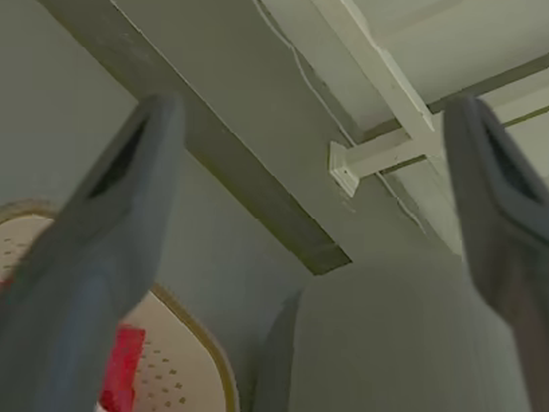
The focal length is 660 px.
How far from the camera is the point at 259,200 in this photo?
3.179 ft

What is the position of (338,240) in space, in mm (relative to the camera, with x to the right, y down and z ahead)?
(99, 51, 1040)

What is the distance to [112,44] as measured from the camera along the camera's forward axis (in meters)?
0.779

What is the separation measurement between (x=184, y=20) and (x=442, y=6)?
357 mm

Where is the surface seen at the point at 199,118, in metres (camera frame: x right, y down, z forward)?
(-0.099, -0.114, 0.855)

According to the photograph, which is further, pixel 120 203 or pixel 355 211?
pixel 355 211

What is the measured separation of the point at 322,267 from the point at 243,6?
0.437 metres

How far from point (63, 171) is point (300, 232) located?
41.8cm

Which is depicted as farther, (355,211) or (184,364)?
(355,211)

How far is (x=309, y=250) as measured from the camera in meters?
1.049

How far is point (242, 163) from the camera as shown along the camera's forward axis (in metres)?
0.917

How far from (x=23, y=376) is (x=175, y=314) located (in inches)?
20.62

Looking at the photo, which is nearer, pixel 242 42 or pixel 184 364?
pixel 184 364

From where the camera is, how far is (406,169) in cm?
136.1

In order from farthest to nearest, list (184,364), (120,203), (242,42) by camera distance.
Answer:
(242,42)
(184,364)
(120,203)

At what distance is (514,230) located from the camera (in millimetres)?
76

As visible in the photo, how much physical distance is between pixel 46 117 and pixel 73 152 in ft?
0.158

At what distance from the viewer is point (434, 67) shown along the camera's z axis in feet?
3.903

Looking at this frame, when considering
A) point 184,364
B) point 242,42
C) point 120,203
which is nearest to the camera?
point 120,203

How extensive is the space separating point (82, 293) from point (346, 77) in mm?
1142

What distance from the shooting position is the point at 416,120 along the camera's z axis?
1.002 meters

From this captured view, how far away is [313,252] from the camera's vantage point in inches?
41.49

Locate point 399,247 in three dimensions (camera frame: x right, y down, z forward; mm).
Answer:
(232, 74, 1258)
